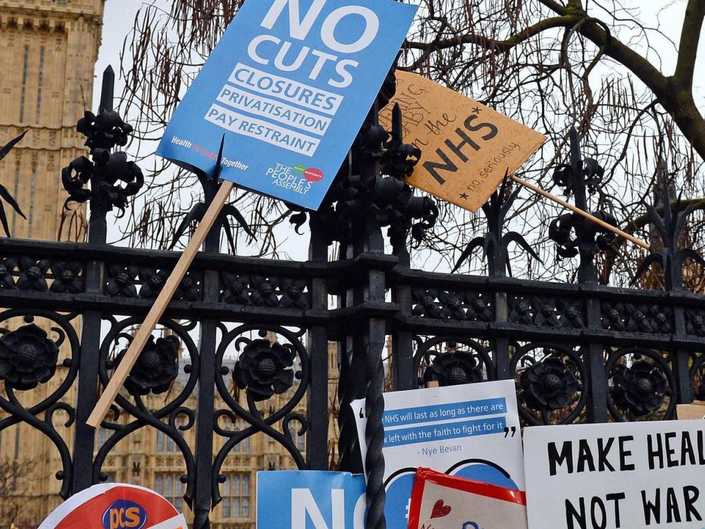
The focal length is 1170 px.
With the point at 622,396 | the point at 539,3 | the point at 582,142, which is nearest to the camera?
the point at 622,396

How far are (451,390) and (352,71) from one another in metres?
1.25

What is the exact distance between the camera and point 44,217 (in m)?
59.5

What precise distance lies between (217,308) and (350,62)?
110 centimetres

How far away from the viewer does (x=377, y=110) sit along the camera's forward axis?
435 cm

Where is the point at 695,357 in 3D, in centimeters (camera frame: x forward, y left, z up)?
(476, -139, -37)

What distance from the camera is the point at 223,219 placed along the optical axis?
4.16 metres

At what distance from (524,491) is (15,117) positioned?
60.6 m

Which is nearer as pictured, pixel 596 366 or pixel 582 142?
pixel 596 366

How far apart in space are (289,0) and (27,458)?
3379 cm

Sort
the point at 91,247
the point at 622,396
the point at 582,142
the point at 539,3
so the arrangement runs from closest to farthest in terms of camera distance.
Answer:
the point at 91,247
the point at 622,396
the point at 582,142
the point at 539,3

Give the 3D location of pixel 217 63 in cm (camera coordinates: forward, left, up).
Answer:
(441, 51, 76)

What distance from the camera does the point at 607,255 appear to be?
20.9 feet

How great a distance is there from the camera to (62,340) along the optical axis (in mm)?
3925

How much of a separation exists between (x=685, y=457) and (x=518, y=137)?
4.49 ft

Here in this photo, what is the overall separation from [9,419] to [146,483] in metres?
32.4

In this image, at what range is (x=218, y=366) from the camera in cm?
395

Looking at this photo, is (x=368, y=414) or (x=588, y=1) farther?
(x=588, y=1)

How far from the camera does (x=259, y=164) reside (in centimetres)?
419

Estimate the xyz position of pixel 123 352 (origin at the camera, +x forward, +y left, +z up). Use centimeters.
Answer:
(402, 78, -30)

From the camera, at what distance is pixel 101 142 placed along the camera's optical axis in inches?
154

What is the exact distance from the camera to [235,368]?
4030 mm

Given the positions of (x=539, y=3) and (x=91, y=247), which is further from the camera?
(x=539, y=3)
